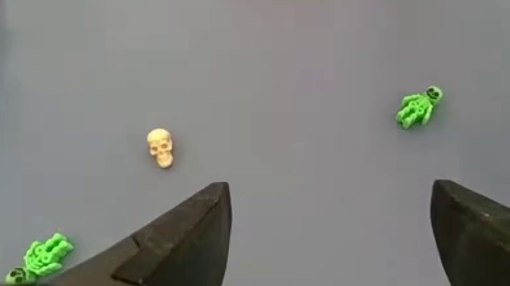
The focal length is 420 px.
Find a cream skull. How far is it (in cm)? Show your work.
Pixel: (160, 144)
Endpoints: (160, 129), (160, 167)
Size in pixels = 167 - 129 = 38 px
Physical size: about 2.3 cm
Depth = focal length * physical size / size in pixels = 420 * 2.3 / 38 = 25.4 cm
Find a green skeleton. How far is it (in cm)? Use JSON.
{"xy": [418, 103], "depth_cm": 27.2}
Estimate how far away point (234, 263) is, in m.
0.237
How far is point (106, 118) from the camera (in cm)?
27.9
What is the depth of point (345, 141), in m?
0.271
